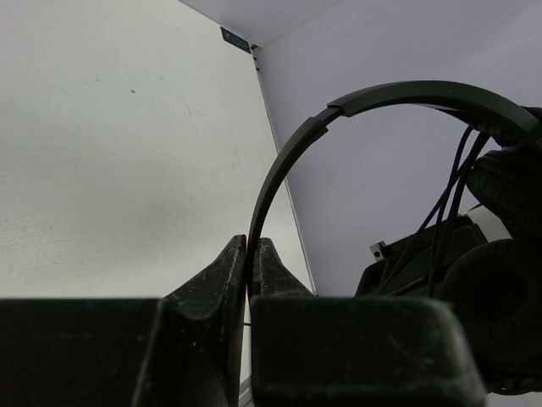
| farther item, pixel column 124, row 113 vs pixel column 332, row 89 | pixel column 332, row 89 |
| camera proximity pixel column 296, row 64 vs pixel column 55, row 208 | pixel column 55, row 208 |
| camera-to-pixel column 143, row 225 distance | 18.0 inches |
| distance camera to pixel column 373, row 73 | 29.6 inches |
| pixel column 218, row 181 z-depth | 24.0 inches |
